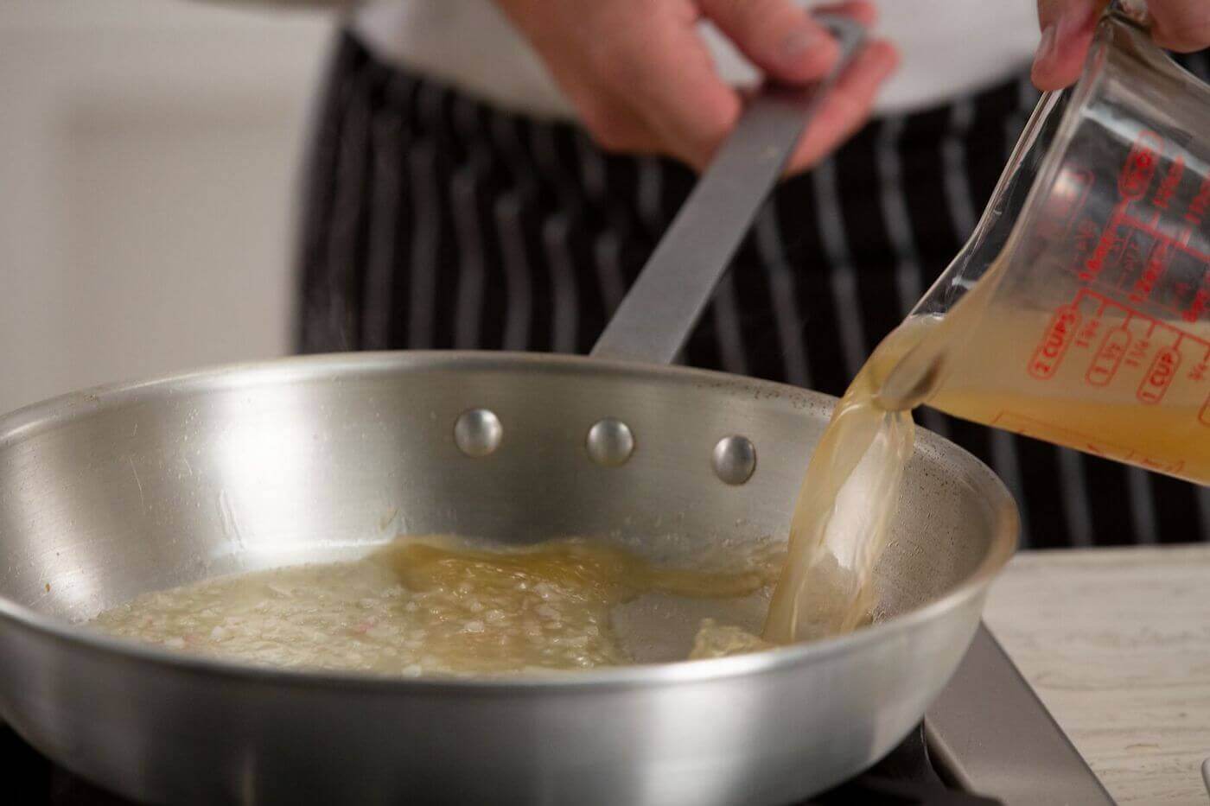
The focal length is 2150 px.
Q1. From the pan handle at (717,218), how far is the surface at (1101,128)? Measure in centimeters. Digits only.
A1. 15.1

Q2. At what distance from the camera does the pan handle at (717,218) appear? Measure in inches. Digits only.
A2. 25.0

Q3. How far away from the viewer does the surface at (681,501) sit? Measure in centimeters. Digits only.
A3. 63.7

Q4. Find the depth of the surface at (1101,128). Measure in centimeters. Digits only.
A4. 51.2

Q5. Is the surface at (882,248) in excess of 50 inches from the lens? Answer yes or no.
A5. no

